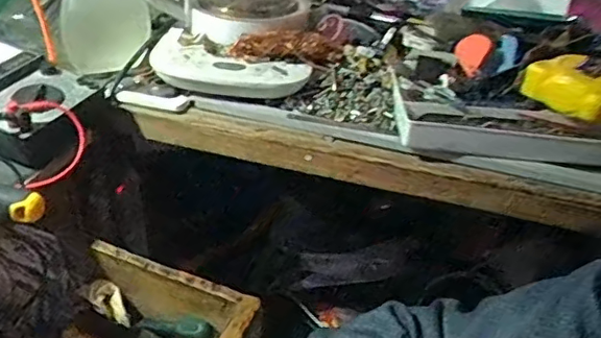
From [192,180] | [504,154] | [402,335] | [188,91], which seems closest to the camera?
[402,335]

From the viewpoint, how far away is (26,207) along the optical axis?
0.454 meters

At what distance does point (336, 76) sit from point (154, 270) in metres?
0.266

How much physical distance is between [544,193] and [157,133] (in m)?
0.370

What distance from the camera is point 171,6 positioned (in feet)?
2.073

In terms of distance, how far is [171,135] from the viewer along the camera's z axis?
60.4cm

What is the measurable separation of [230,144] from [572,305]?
34.7 cm

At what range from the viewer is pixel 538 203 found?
53.5 cm

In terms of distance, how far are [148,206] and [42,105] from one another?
39.2cm

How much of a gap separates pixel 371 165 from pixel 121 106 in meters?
0.262

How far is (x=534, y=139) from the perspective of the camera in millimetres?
551

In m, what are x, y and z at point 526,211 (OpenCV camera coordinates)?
(0.199, 0.037, 0.540)

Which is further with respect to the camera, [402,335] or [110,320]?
[110,320]

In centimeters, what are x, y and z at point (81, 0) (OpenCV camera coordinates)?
(-22.4, -17.3, 60.5)

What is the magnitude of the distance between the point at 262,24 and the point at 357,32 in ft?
0.377

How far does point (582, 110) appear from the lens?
1.806 feet

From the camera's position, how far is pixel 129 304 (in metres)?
0.585

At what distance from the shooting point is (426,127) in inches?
21.25

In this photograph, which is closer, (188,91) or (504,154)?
(504,154)

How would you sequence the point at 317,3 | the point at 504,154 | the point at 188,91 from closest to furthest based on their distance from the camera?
1. the point at 504,154
2. the point at 188,91
3. the point at 317,3

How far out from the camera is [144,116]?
1.978 ft

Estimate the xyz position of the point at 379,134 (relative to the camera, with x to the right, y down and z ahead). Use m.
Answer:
(0.075, -0.033, 0.576)

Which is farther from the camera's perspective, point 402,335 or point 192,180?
point 192,180
